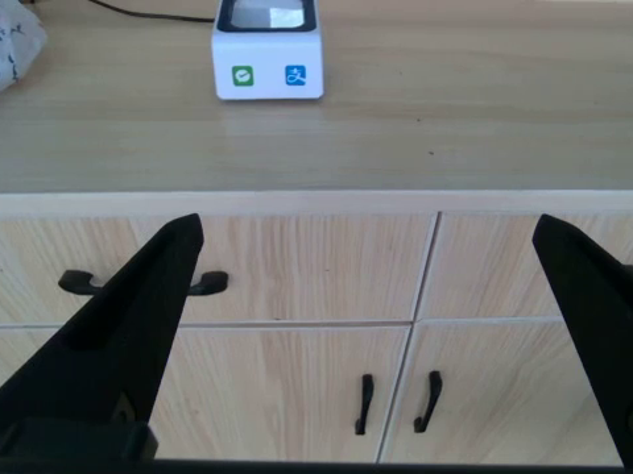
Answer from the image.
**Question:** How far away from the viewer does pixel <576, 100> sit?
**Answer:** About 395 millimetres.

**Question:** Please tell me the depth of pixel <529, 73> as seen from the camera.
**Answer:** About 441 millimetres.

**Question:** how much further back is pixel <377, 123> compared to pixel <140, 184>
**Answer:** About 62 millimetres.

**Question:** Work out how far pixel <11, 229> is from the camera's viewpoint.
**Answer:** About 318 millimetres.

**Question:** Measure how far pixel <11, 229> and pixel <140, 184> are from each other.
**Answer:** About 104 millimetres.

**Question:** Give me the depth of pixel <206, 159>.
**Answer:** About 321 millimetres.

